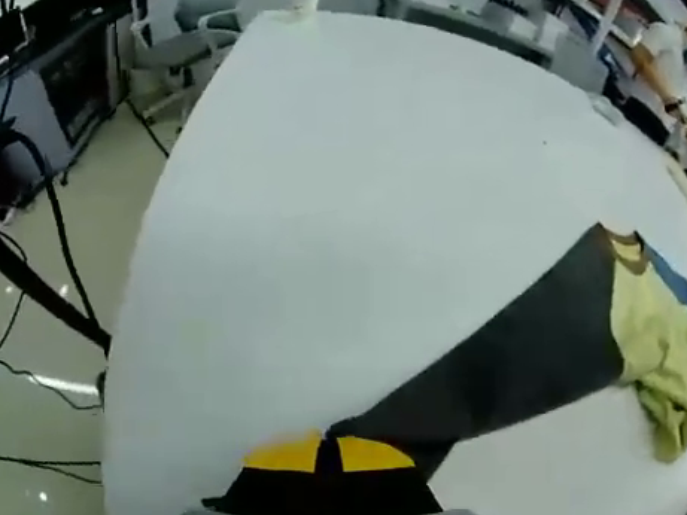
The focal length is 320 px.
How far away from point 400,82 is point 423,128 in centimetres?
13.1

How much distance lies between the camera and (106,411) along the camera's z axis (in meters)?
0.140

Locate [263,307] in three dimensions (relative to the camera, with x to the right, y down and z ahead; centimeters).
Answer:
(-5.2, 3.1, 19.7)

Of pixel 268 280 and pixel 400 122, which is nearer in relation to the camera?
pixel 268 280

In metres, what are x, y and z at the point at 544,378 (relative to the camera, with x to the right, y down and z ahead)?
(0.152, 0.086, 0.189)

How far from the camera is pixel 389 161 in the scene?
0.297m

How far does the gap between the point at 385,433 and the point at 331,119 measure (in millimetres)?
305

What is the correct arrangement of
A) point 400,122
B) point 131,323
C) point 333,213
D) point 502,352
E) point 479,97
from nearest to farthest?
point 131,323
point 502,352
point 333,213
point 400,122
point 479,97

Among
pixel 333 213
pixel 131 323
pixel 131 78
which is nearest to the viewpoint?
pixel 131 323

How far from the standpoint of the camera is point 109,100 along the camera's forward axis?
156.2 cm

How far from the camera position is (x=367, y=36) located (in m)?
0.553

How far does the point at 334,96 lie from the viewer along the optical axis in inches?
14.21

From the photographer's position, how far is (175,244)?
0.704 ft

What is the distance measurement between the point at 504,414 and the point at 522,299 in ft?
0.315

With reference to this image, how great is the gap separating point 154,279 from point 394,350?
173 millimetres

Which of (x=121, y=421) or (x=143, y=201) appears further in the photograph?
(x=143, y=201)

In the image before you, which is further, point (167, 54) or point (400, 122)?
point (167, 54)

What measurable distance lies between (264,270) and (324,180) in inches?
3.96

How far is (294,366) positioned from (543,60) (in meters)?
2.697

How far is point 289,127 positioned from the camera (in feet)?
1.016

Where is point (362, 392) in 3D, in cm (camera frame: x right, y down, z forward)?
(1.2, 8.0, 17.6)

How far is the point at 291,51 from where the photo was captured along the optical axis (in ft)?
1.471

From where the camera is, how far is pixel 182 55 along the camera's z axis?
1148 mm
